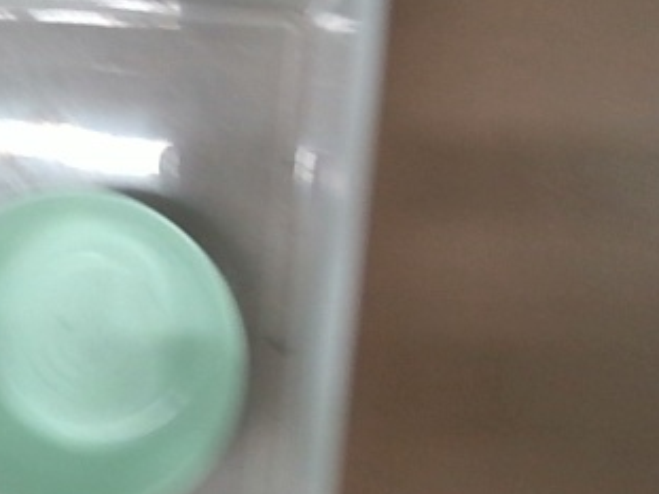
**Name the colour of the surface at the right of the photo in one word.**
Brown

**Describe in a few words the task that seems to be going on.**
Possibly moving a bowl into or out of a container

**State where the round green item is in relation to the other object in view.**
The green bowl is inside a clear plastic container.

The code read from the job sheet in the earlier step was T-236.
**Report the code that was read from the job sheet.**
The code read from the job sheet was T-236.

**What's the distance between the point at (x=26, y=452) and the bowl seen at (x=77, y=363)? Give it in inches. Reply in plain English.**
A string stretched from the point at (x=26, y=452) to the bowl seen at (x=77, y=363) would measure 1.6in.

